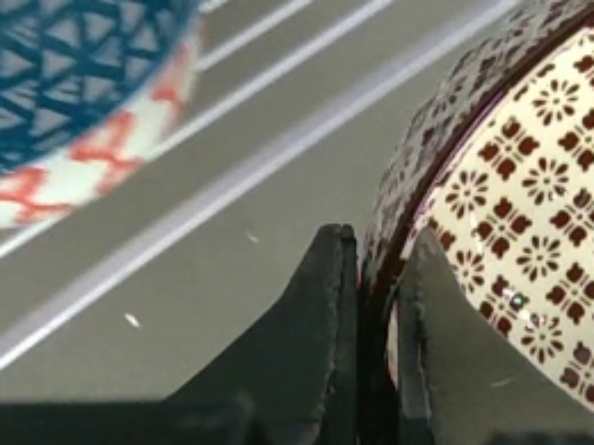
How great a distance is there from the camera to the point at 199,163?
1.233 feet

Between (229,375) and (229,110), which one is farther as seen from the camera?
(229,110)

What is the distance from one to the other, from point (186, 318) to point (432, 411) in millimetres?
335

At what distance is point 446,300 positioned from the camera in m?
0.11

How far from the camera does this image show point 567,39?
0.11 meters

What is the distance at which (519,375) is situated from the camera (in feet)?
0.28

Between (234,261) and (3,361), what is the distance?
0.10m

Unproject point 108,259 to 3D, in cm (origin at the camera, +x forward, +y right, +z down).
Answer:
(37.4, -7.6, 1.4)

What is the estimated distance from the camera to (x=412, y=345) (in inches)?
3.74

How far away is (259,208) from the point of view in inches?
15.74

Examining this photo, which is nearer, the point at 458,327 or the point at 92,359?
the point at 458,327

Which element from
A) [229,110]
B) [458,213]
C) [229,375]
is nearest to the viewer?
[229,375]

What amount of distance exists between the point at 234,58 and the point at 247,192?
62mm

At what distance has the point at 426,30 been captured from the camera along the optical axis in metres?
0.41

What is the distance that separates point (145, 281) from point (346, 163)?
0.10 m

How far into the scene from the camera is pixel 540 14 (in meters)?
0.12

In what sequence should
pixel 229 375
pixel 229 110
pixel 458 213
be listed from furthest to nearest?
pixel 229 110 > pixel 458 213 > pixel 229 375

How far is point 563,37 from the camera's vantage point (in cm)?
10.9

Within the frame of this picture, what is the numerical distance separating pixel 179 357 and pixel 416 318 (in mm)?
320

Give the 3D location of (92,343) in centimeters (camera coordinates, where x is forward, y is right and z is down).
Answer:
(38.7, -8.4, 4.9)

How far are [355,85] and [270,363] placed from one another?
1.044ft

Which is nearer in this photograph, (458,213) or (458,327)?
(458,327)

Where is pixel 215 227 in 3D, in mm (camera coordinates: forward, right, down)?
(393, -34, 1)
